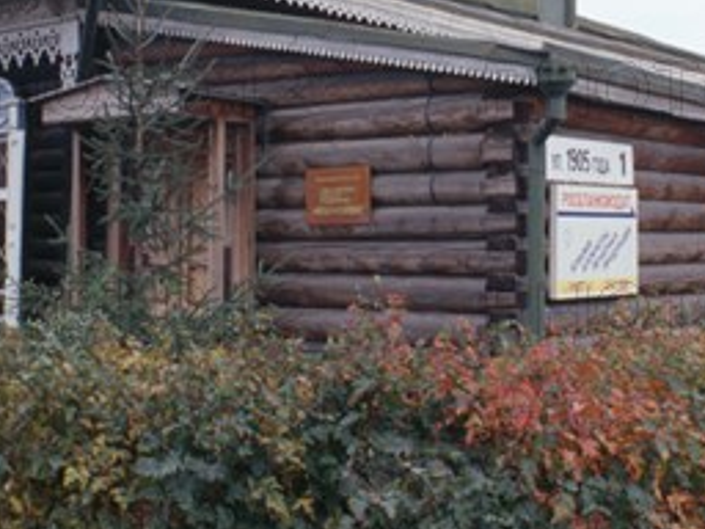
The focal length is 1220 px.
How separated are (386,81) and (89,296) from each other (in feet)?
15.1

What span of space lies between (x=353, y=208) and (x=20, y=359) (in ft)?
21.2

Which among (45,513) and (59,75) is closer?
(45,513)

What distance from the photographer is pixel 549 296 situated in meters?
10.7

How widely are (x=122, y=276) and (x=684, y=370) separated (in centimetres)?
326

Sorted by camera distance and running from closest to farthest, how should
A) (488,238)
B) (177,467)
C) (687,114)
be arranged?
(177,467), (488,238), (687,114)

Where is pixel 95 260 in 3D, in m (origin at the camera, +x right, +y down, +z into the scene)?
(-1.67, -0.02, 7.84)

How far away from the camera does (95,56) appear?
11.5 metres

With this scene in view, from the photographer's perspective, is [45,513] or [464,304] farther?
[464,304]

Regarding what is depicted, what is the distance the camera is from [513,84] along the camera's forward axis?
9.97 meters

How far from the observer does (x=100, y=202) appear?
39.1 feet

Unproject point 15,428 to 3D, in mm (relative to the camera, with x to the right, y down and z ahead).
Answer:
(-1255, 613, 4497)

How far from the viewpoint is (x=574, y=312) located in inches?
438

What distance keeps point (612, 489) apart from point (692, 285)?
374 inches

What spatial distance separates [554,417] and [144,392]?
146 cm

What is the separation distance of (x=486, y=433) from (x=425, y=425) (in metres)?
0.23

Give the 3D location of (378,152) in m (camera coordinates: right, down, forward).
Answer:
(0.23, -0.99, 10.92)

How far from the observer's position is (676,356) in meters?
5.50

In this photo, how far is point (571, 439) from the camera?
435cm

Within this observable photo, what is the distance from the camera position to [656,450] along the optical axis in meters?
4.54

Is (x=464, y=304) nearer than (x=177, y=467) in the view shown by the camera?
No

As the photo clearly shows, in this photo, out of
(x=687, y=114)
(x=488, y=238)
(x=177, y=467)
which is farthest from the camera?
(x=687, y=114)

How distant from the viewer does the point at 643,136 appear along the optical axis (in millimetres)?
12438
